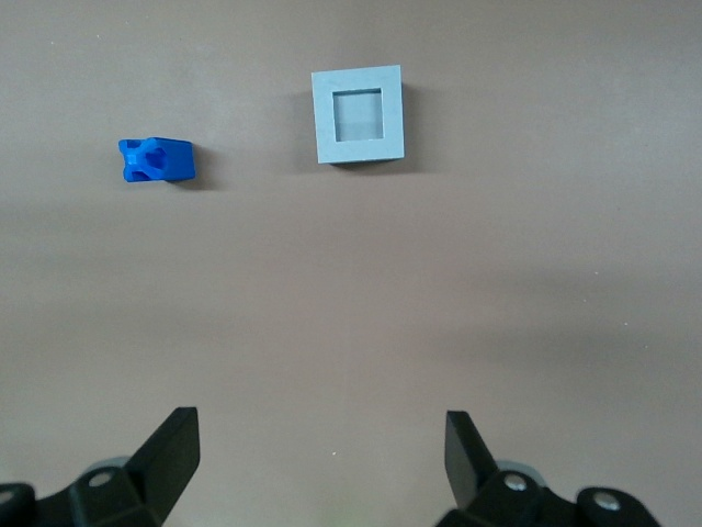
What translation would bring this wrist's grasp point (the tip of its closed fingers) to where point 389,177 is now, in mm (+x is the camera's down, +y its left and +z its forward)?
(-160, -51, 363)

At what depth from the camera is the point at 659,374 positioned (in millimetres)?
542

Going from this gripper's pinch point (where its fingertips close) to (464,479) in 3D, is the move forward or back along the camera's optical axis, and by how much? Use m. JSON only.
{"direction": "back", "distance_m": 0.037}

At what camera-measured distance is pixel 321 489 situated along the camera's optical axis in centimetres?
61.6

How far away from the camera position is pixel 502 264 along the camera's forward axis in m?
0.528

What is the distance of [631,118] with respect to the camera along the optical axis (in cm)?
48.3

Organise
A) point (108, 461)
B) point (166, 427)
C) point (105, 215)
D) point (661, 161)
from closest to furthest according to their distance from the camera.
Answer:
1. point (166, 427)
2. point (661, 161)
3. point (105, 215)
4. point (108, 461)

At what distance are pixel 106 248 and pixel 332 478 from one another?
0.450 metres

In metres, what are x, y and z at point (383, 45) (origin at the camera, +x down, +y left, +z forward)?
(-0.253, -0.032, 0.487)

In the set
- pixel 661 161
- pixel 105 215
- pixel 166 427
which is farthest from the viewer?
pixel 105 215

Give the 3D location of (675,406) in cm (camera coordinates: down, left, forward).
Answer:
(18.7, -41.9, 54.9)

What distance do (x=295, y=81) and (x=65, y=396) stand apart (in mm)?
557

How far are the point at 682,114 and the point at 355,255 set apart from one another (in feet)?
1.349

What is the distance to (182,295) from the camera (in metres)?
0.569

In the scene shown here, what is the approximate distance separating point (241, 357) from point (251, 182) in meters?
0.237

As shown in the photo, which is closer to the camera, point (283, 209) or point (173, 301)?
point (283, 209)

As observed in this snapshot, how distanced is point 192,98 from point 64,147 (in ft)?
0.607

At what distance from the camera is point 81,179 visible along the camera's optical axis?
547mm

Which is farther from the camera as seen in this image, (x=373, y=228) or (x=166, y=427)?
(x=373, y=228)

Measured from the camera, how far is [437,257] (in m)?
0.533

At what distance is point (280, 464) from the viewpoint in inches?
24.11

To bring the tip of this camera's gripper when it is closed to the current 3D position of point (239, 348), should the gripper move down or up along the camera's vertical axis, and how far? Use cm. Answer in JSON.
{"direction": "down", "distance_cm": 6.2}

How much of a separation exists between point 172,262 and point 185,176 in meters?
0.122

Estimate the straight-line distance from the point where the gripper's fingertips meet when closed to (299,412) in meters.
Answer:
0.468

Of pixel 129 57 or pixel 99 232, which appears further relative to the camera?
pixel 99 232

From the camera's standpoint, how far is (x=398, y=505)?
24.08 inches

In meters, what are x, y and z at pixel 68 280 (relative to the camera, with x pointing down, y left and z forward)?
(0.023, 0.396, 0.577)
